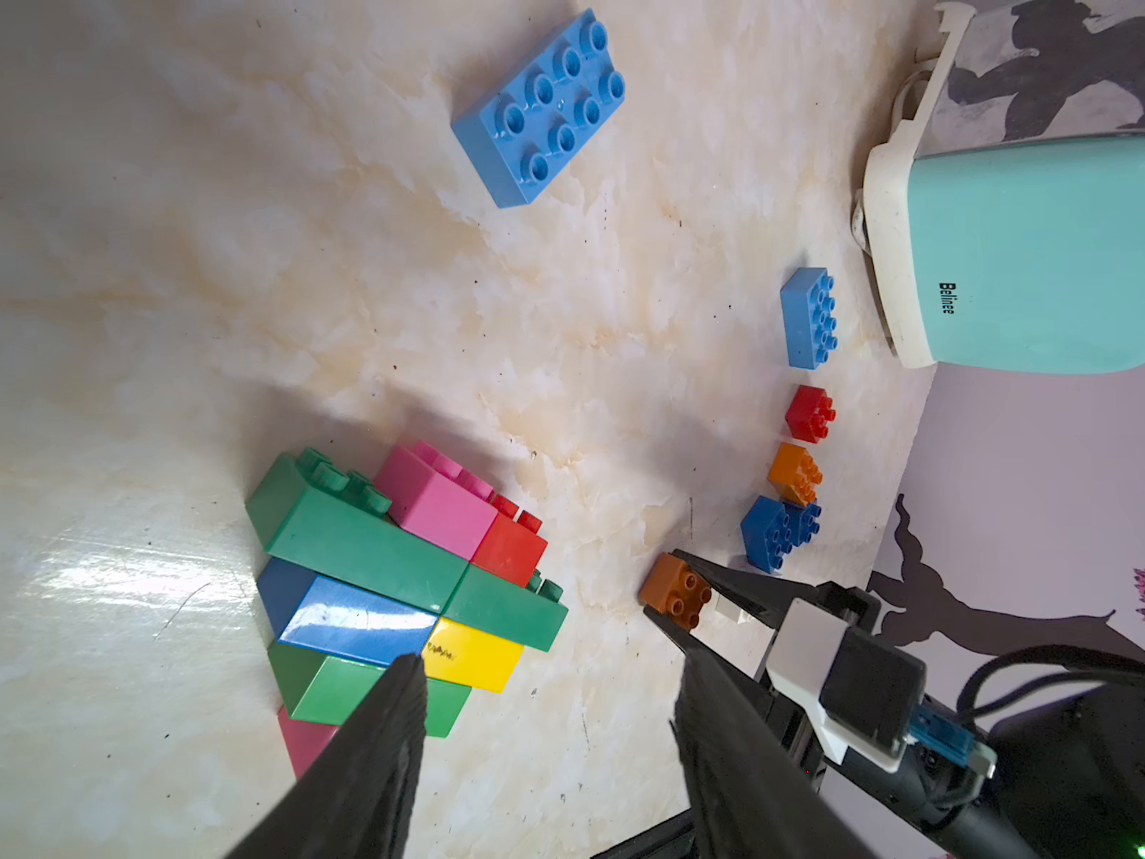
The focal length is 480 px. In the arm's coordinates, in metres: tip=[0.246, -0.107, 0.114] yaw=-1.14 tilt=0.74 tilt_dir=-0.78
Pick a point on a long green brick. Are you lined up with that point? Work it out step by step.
Long green brick: pixel (315, 511)
Where the gripper would land if it went straight down: (398, 546)
Gap right in the picture ≈ -0.022 m
Gap up in the picture ≈ 0.017 m
Picture right, in the arm's axes = (cos(yaw), sin(yaw)) = (cos(-1.14), sin(-1.14)) = (0.418, -0.909)
Picture up, in the arm's axes = (-sin(yaw), cos(yaw)) = (0.909, 0.418)
Move = gap right × picture right + gap up × picture up = -0.022 × (0.418, -0.909) + 0.017 × (0.909, 0.418) = (0.006, 0.027) m
Goal = tip + move = (0.246, -0.107) + (0.006, 0.027) = (0.252, -0.080) m
Length of the move = √(0.006² + 0.027²) = 0.028 m
Lined up (within 0.02 m)? 0.028 ≥ 0.02, so no
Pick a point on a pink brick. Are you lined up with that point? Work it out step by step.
Pink brick: pixel (439, 496)
Where the gripper would land if it went straight down: (398, 546)
Gap right in the picture ≈ 0.014 m
Gap up in the picture ≈ 0.012 m
Picture right, in the arm's axes = (cos(yaw), sin(yaw)) = (cos(-1.14), sin(-1.14)) = (0.418, -0.909)
Picture up, in the arm's axes = (-sin(yaw), cos(yaw)) = (0.909, 0.418)
Move = gap right × picture right + gap up × picture up = 0.014 × (0.418, -0.909) + 0.012 × (0.909, 0.418) = (0.017, -0.008) m
Goal = tip + move = (0.246, -0.107) + (0.017, -0.008) = (0.263, -0.115) m
Length of the move = √(0.017² + (-0.008)²) = 0.019 m
Lined up (within 0.02 m)? 0.019 < 0.02, so yes
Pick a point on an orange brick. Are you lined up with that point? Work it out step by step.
Orange brick: pixel (678, 592)
Where the gripper would land if it went straight down: (398, 546)
Gap right in the picture ≈ 0.174 m
Gap up in the picture ≈ -0.093 m
Picture right, in the arm's axes = (cos(yaw), sin(yaw)) = (cos(-1.14), sin(-1.14)) = (0.418, -0.909)
Picture up, in the arm's axes = (-sin(yaw), cos(yaw)) = (0.909, 0.418)
Move = gap right × picture right + gap up × picture up = 0.174 × (0.418, -0.909) + (-0.093) × (0.909, 0.418) = (-0.012, -0.197) m
Goal = tip + move = (0.246, -0.107) + (-0.012, -0.197) = (0.234, -0.304) m
Length of the move = √((-0.012)² + (-0.197)²) = 0.197 m
Lined up (within 0.02 m)? 0.197 ≥ 0.02, so no
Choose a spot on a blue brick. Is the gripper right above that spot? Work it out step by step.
Blue brick: pixel (529, 127)
Where the gripper would land if it went straight down: (398, 546)
Gap right in the picture ≈ 0.058 m
Gap up in the picture ≈ 0.122 m
Picture right, in the arm's axes = (cos(yaw), sin(yaw)) = (cos(-1.14), sin(-1.14)) = (0.418, -0.909)
Picture up, in the arm's axes = (-sin(yaw), cos(yaw)) = (0.909, 0.418)
Move = gap right × picture right + gap up × picture up = 0.058 × (0.418, -0.909) + 0.122 × (0.909, 0.418) = (0.135, -0.002) m
Goal = tip + move = (0.246, -0.107) + (0.135, -0.002) = (0.381, -0.109) m
Length of the move = √(0.135² + (-0.002)²) = 0.135 m
Lined up (within 0.02 m)? 0.135 ≥ 0.02, so no
